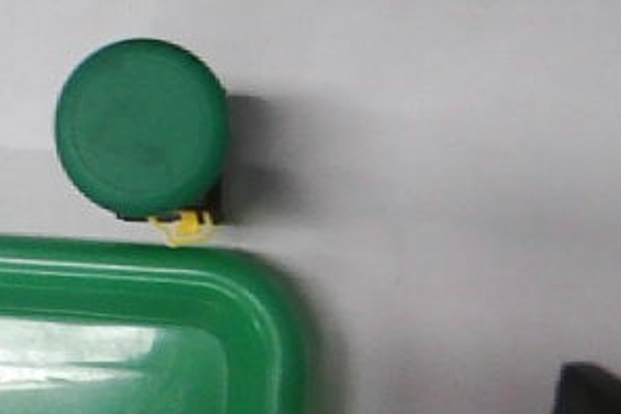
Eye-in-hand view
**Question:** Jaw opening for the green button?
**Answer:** The green button: about 0.037 m.

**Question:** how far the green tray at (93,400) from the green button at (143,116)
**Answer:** About 0.105 m apart.

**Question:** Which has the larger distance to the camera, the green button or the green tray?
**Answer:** My answer is the green tray.

